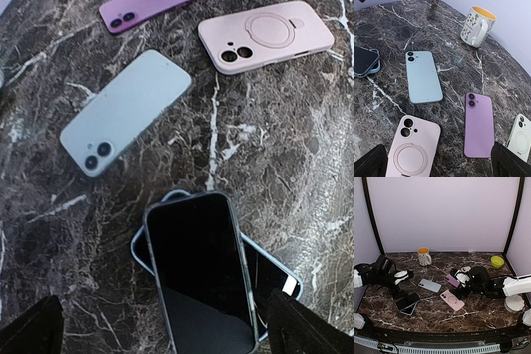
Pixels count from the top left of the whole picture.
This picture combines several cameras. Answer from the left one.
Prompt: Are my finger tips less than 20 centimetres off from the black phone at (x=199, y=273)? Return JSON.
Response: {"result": true}

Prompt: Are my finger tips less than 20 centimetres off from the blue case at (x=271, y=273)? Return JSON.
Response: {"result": true}

